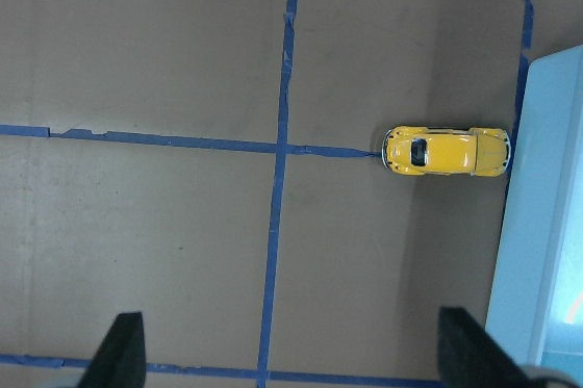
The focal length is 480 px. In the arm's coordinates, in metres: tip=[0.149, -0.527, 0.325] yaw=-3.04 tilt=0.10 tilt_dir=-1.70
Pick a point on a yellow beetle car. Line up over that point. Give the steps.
Yellow beetle car: at (417, 151)
Spot straight below the gripper: (258, 198)
Gap right in the image ≈ 0.151 m
Gap up in the image ≈ 0.046 m
Image right, in the arm's axes = (cos(yaw), sin(yaw)) = (cos(-3.04), sin(-3.04)) = (-0.995, -0.101)
Image up, in the arm's axes = (-sin(yaw), cos(yaw)) = (0.101, -0.995)
Move = gap right × image right + gap up × image up = 0.151 × (-0.995, -0.101) + 0.046 × (0.101, -0.995) = (-0.146, -0.061) m
Goal = tip + move = (0.149, -0.527) + (-0.146, -0.061) = (0.003, -0.588) m
Length of the move = √((-0.146)² + (-0.061)²) = 0.158 m
Lined up before moving (within 0.02 m)? 0.158 ≥ 0.02, so no
